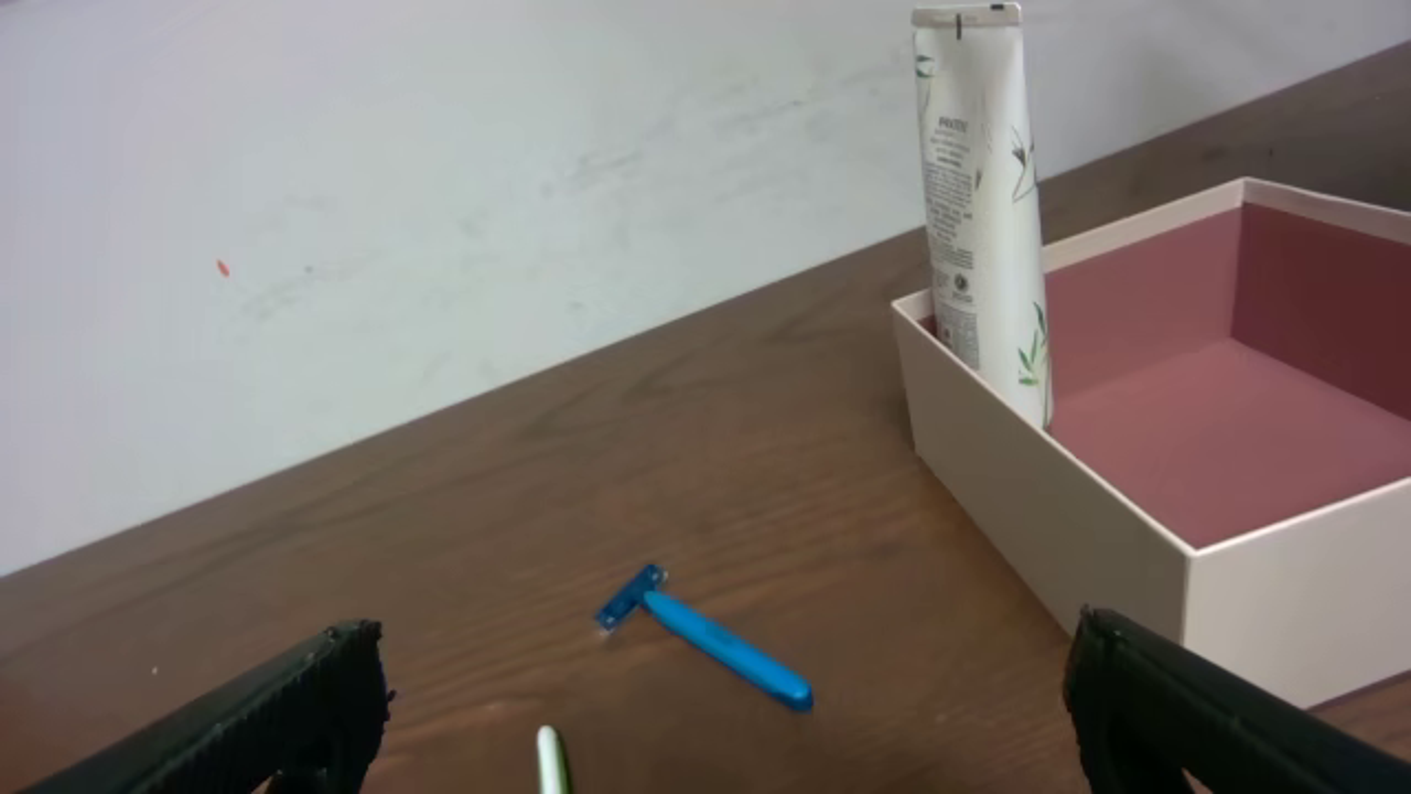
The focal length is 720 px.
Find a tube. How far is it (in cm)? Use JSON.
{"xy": [973, 102], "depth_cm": 27.5}
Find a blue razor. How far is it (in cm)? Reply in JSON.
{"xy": [761, 671], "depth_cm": 28.4}
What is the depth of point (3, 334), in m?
0.505
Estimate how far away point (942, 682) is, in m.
0.271
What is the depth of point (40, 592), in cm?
53.4
